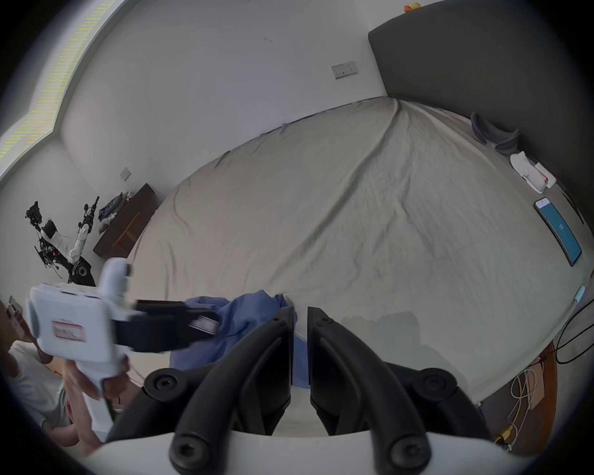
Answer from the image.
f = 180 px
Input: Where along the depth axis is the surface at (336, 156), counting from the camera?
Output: Close to 53.2 cm.
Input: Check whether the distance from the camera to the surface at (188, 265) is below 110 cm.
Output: Yes
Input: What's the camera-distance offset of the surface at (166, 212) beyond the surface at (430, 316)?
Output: 82.7 cm, approximately.
